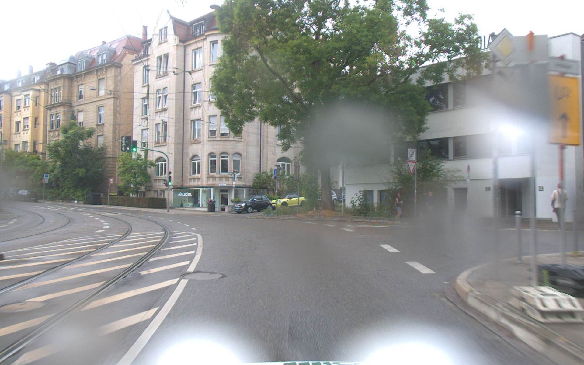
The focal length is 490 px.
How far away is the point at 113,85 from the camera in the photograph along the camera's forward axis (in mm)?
64853

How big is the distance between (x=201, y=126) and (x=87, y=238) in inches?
1433

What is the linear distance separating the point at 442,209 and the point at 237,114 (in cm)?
1448

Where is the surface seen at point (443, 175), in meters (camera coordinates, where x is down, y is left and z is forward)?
(-0.24, -9.55, 32.01)

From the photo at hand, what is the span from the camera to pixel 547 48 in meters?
5.56

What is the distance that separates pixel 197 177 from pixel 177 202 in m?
3.62

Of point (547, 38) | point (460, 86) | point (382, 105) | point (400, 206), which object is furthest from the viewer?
point (460, 86)

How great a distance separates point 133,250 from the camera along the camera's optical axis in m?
12.5

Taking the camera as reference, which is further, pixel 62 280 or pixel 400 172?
pixel 400 172

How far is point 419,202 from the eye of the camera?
94.8 ft

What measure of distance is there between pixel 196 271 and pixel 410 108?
67.6ft

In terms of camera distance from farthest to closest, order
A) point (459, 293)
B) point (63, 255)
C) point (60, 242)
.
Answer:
point (60, 242) → point (63, 255) → point (459, 293)

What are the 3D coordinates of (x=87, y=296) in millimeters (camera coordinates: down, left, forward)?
(1601, 3009, 7065)

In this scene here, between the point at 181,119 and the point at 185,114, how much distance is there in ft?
2.09

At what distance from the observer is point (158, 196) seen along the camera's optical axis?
5552 cm

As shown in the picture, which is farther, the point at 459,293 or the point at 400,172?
the point at 400,172

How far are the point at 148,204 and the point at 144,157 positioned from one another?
31.7 ft

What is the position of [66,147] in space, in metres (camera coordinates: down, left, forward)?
(-3.97, 30.12, 64.21)

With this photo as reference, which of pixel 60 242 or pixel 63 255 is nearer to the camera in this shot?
pixel 63 255

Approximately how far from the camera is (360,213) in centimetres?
3197

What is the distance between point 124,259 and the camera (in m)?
10.7

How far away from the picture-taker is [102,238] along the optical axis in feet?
55.3

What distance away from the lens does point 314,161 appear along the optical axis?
27.4 meters
